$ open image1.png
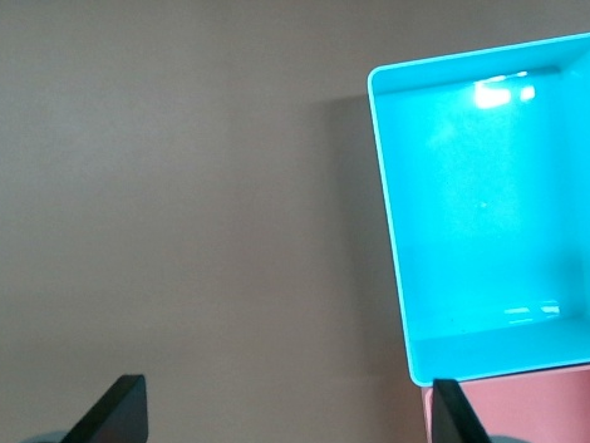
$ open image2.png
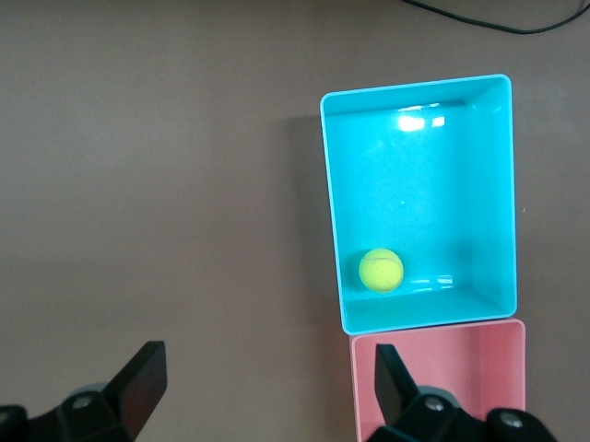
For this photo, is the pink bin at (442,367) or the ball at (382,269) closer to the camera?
ball
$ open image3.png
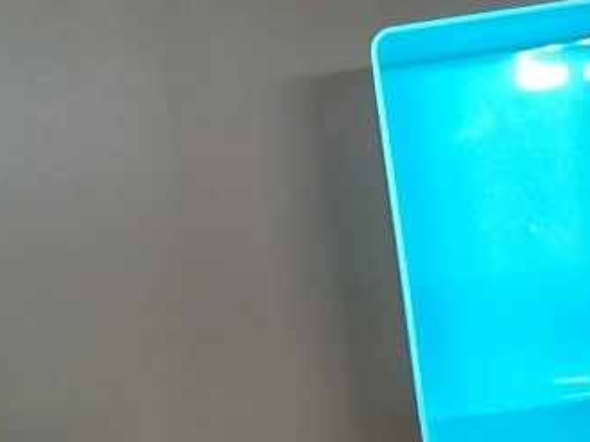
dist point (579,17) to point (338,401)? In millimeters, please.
350
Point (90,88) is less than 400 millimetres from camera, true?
No
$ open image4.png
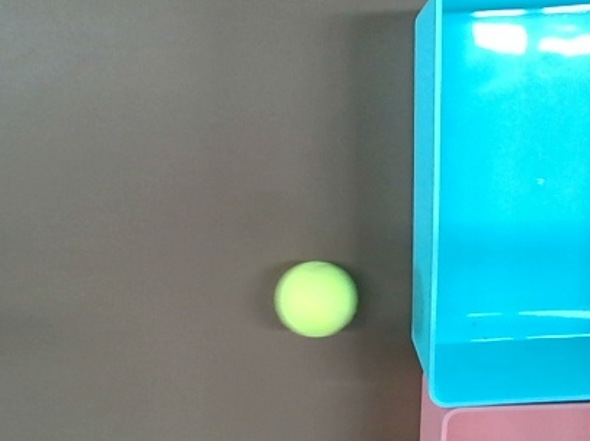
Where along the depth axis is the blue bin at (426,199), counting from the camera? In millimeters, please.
449
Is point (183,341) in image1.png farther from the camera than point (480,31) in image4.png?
Yes
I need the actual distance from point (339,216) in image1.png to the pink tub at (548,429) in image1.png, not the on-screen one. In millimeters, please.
361
